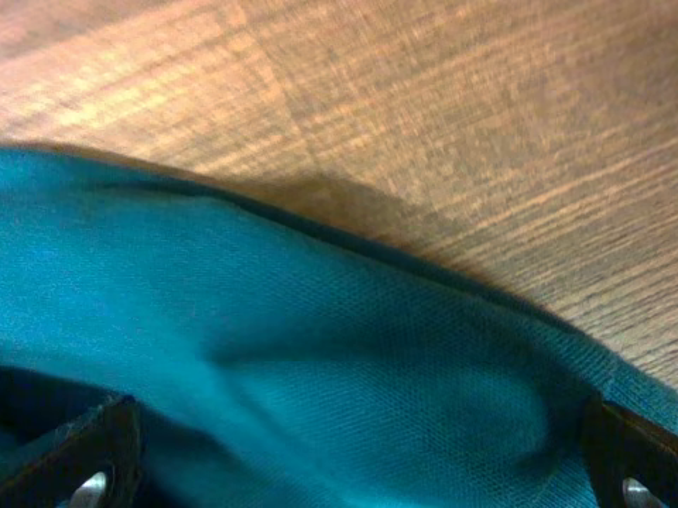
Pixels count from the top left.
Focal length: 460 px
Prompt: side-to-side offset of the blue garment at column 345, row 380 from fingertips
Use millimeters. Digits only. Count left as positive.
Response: +6

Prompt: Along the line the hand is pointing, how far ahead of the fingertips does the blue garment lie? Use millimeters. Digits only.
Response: 15

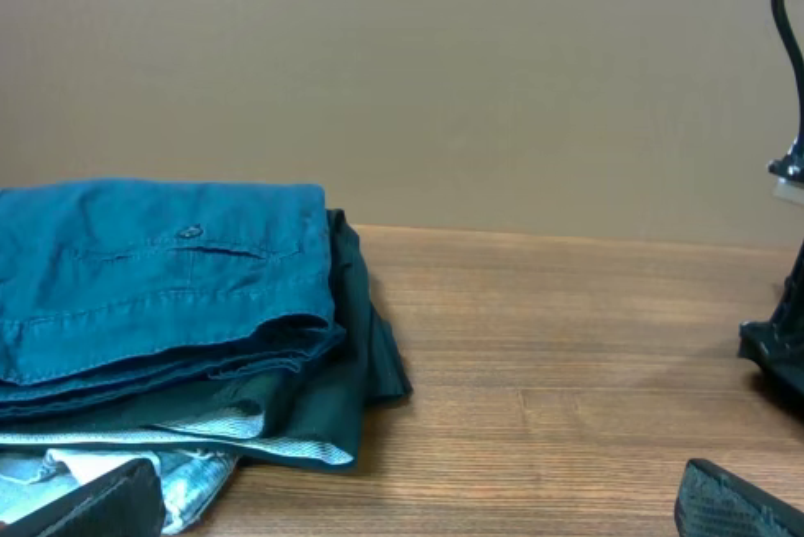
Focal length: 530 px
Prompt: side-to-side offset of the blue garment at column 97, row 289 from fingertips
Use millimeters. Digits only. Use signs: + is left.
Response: +183

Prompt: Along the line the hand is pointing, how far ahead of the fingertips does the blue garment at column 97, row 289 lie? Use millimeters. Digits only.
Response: 197

